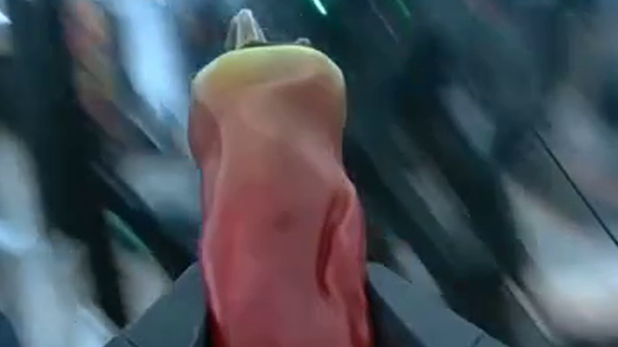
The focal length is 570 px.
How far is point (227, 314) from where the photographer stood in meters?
0.08

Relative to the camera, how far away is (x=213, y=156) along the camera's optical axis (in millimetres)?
96

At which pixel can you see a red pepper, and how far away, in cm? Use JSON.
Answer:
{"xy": [278, 295], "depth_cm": 8.2}

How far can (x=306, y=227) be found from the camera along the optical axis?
0.09 metres

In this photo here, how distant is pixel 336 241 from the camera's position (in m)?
0.09

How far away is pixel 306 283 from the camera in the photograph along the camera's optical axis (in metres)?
0.09

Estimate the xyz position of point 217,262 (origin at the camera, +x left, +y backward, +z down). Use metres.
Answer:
(0.014, -0.085, 0.014)

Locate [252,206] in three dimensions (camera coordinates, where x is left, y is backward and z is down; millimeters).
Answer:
(9, -89, 5)

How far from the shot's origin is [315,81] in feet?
0.33

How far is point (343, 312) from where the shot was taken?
84 millimetres

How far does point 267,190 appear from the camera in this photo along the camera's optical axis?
9.1 centimetres
